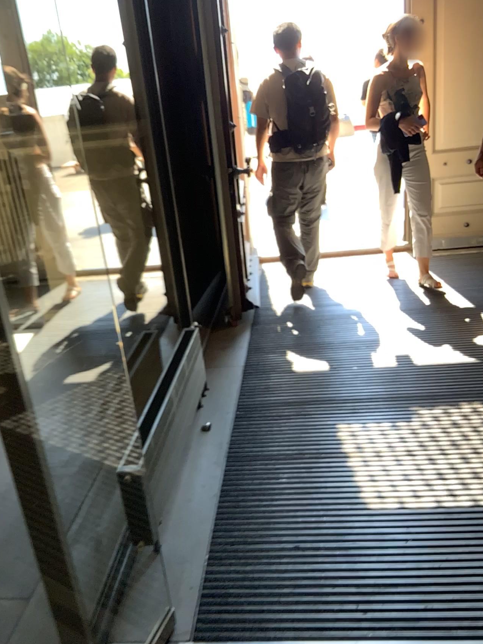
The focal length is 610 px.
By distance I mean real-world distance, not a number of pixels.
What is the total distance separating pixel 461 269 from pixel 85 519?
336 centimetres

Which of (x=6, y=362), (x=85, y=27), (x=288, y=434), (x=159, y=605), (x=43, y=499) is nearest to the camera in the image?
(x=6, y=362)

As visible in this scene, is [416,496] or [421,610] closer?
[421,610]

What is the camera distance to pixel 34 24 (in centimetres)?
358

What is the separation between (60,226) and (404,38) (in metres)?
2.45

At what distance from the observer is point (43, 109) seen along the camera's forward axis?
3.67 m

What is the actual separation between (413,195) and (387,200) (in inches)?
7.1

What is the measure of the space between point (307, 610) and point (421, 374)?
159 centimetres

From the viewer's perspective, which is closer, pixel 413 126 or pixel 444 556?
pixel 444 556

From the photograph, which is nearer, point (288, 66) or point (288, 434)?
point (288, 434)

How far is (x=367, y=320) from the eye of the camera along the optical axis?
3.78m

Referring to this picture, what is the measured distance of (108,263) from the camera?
402 cm

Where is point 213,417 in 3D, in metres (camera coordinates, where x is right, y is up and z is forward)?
(-0.13, -0.45, 2.86)

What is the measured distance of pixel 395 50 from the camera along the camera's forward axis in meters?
3.80

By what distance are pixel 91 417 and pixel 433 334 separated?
195 centimetres

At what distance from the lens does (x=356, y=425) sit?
2.69 metres

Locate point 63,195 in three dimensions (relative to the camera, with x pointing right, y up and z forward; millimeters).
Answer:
(-1123, 798, 3833)

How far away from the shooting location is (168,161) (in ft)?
10.6

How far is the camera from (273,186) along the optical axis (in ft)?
13.5

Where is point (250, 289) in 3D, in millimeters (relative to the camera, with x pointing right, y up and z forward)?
(63, 218, 4052)

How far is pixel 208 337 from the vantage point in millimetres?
3788

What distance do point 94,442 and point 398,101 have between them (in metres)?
2.89

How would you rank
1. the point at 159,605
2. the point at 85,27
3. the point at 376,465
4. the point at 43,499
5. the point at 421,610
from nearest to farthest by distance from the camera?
the point at 43,499 < the point at 421,610 < the point at 159,605 < the point at 376,465 < the point at 85,27
